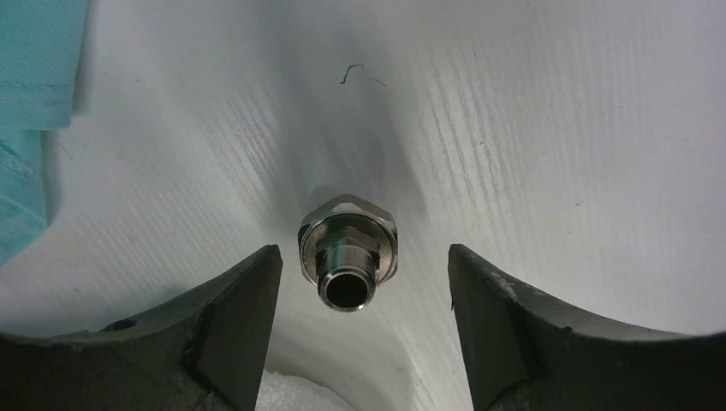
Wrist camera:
[request] What's the lateral misalignment of the silver fitting seen at (348, 231) relative to the jaws? Roughly is fine.
[reply] Left 5 millimeters.
